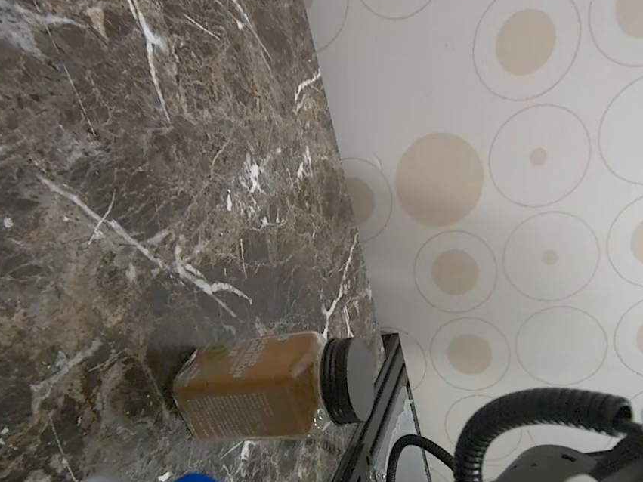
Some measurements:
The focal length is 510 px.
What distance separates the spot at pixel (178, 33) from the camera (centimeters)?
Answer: Approx. 35.1 cm.
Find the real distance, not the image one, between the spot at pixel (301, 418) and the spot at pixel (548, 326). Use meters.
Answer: Approx. 0.489 m.
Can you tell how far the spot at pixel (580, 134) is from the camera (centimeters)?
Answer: Approx. 57.8 cm.
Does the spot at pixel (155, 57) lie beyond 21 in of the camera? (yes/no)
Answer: No.
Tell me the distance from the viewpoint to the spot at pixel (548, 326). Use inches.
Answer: Approx. 25.2 in.
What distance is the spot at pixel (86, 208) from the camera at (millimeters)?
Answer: Approx. 251 mm.
